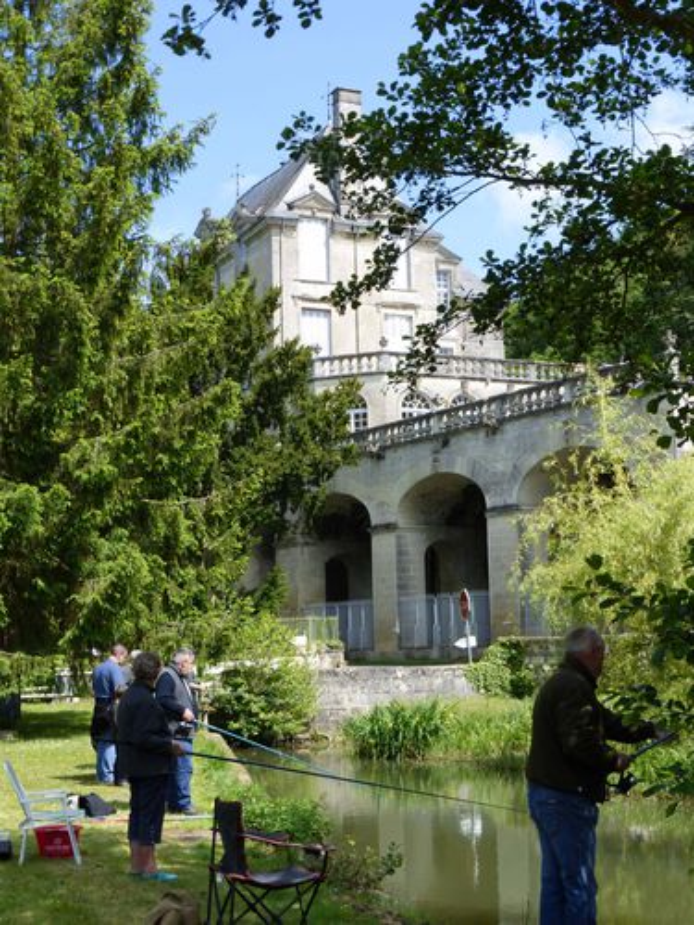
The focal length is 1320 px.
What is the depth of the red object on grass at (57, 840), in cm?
885.2
